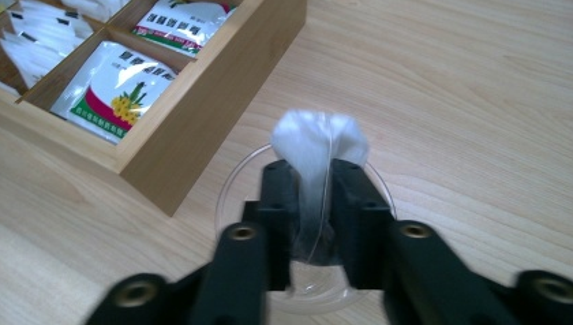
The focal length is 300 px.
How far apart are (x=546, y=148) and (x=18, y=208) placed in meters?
0.407

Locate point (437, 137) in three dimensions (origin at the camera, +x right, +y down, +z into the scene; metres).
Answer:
(0.123, -0.021, 0.242)

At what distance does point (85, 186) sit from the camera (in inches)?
8.66

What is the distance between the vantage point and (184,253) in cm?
19.9

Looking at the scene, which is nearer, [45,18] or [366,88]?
[45,18]

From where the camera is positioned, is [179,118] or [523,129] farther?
[523,129]

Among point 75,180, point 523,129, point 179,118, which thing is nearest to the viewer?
point 179,118

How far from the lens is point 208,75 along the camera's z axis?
0.590 ft

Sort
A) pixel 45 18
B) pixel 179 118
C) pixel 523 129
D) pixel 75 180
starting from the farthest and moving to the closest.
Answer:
1. pixel 523 129
2. pixel 75 180
3. pixel 45 18
4. pixel 179 118

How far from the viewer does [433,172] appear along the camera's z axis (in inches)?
8.97

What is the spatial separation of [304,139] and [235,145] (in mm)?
145

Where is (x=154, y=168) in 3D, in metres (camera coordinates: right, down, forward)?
(-0.075, 0.003, 0.168)

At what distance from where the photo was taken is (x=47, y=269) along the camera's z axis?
0.637 feet

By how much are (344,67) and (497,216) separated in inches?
6.77

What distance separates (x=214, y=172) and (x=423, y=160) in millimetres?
162

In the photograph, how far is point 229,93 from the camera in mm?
215

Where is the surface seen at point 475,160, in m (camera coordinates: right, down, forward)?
(0.149, -0.002, 0.233)

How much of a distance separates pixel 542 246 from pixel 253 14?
0.254m

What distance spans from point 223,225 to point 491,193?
19.9 centimetres

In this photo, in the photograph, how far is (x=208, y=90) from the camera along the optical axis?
0.187 metres

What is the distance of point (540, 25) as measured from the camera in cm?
30.3

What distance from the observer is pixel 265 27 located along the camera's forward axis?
0.737 ft
